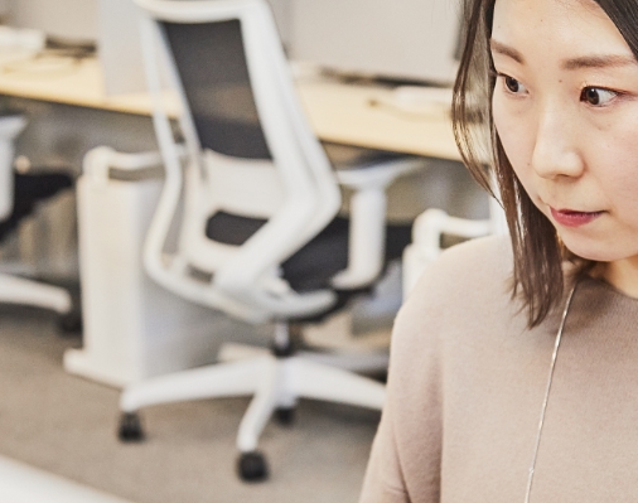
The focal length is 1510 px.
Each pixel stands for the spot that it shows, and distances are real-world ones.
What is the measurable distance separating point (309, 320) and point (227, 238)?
25 centimetres

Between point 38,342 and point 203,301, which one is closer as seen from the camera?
point 203,301

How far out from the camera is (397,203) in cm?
346

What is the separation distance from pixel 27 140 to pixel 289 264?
4.87ft

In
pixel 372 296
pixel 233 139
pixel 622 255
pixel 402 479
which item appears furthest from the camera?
pixel 372 296

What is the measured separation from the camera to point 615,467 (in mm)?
937

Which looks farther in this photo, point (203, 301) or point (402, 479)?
point (203, 301)

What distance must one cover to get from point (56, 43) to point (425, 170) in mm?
1416

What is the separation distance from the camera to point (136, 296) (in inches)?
133

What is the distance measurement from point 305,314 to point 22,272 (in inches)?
59.1

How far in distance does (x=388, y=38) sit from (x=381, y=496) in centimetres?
251

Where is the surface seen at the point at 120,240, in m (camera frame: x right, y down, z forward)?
(-0.44, -0.03, 3.38)

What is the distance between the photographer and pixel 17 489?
302mm

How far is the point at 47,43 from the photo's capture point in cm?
427

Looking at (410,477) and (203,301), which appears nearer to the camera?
(410,477)

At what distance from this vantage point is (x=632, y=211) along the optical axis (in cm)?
86

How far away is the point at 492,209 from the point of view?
113 inches

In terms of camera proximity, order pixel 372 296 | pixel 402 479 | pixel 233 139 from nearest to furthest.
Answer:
pixel 402 479 < pixel 233 139 < pixel 372 296

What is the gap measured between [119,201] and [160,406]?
461 mm

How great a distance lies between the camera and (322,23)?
11.8ft

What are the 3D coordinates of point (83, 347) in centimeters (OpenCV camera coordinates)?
(-57, 23, 372)

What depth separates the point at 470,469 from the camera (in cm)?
99

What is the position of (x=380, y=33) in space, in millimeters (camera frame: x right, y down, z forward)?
(140, -500, 3463)
